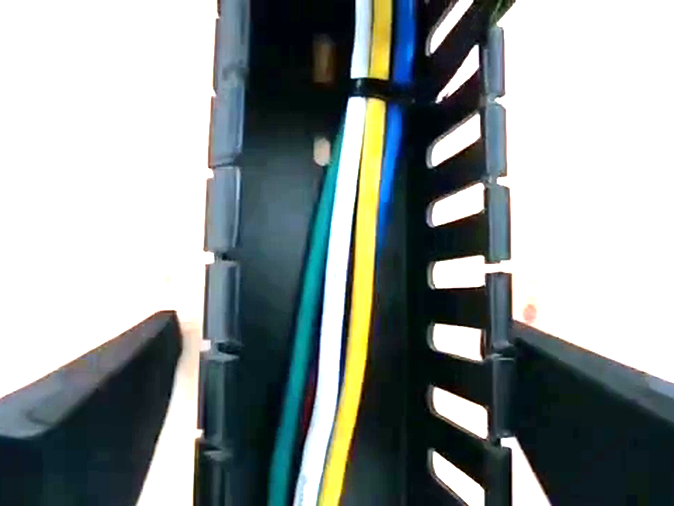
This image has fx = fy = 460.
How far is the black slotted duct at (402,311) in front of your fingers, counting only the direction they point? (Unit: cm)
0.7 centimeters
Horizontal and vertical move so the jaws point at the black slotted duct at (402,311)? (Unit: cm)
1.7 centimeters to the right / 0.4 centimeters up
